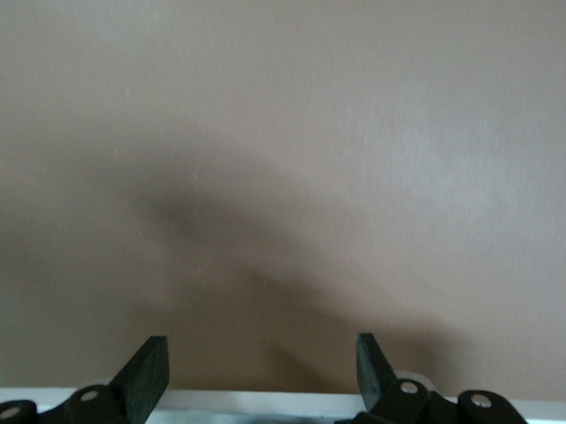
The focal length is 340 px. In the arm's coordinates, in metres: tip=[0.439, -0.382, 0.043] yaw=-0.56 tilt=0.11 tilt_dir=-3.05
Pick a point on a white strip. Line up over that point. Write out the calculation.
White strip: at (265, 403)
Where the gripper would land: (276, 303)
Offset right in the picture ≈ 0.004 m
Offset up in the picture ≈ -0.012 m
Picture right, in the arm's axes = (cos(yaw), sin(yaw)) = (cos(-0.56), sin(-0.56)) = (0.847, -0.531)
Picture up, in the arm's axes = (-sin(yaw), cos(yaw)) = (0.531, 0.847)
Move = offset right · picture right + offset up · picture up = 0.004 · (0.847, -0.531) + (-0.012) · (0.531, 0.847) = (-0.003, -0.012) m
Target = tip + move = (0.439, -0.382) + (-0.003, -0.012) = (0.436, -0.394) m
Length of the move = √((-0.003)² + (-0.012)²) = 0.012 m
Lined up already (within 0.02 m)? 0.012 < 0.02, so yes
